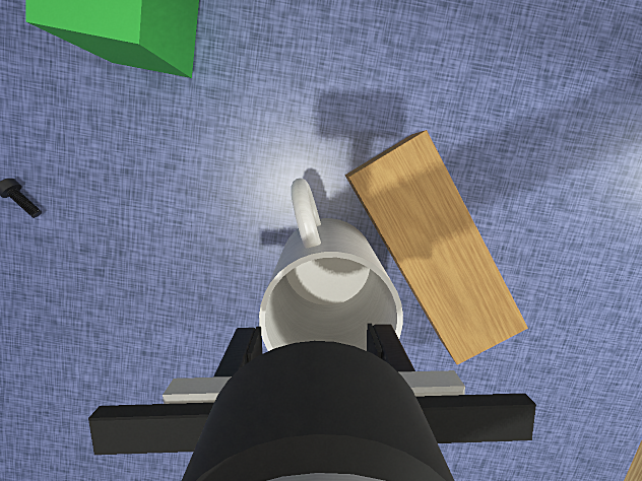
Question: If I drew a straight line from the block at x=437, y=247 to point x=405, y=292, how long would it be?
Answer: 63 millimetres

Question: is point x=456, y=269 further away than 600 millimetres from cam
Answer yes or no.
Answer: No

Question: Which is farther from the spot the photo was taken from, the block at x=437, y=247 or point x=95, y=313?
Answer: Point x=95, y=313

